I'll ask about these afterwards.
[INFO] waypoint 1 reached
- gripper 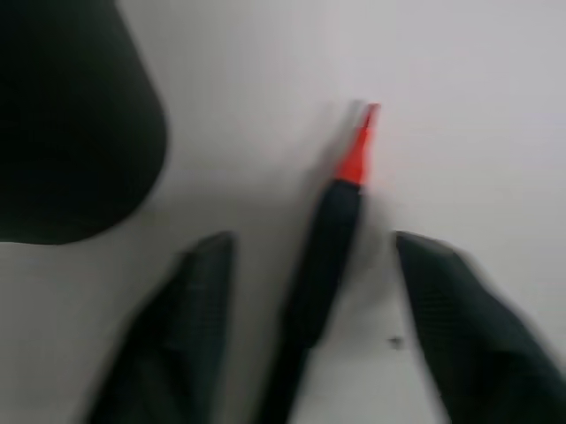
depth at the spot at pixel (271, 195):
10.7cm
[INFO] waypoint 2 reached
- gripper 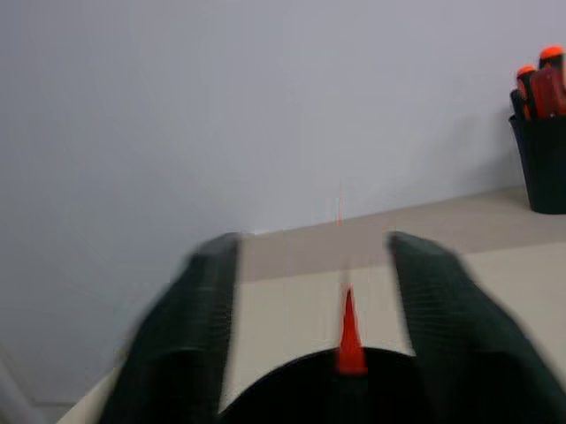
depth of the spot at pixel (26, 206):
83.2cm
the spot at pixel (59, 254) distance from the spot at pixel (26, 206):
13.8cm
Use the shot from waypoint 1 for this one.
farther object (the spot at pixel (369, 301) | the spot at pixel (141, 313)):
the spot at pixel (369, 301)
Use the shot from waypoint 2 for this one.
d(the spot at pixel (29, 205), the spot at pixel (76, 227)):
13.5cm
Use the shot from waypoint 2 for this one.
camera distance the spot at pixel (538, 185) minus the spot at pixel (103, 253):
-38.6cm
